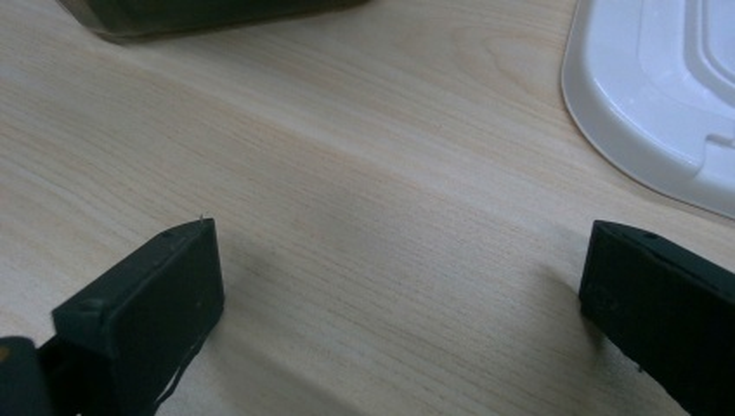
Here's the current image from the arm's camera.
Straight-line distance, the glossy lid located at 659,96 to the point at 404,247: 93 mm.
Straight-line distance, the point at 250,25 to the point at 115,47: 51 mm.
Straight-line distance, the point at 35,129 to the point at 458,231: 139 mm.
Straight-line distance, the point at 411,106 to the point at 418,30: 39 mm.
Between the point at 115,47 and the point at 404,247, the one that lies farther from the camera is the point at 115,47.
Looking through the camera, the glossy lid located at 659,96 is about 116 mm away.
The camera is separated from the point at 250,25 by 146 mm.
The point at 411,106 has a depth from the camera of 127 mm.
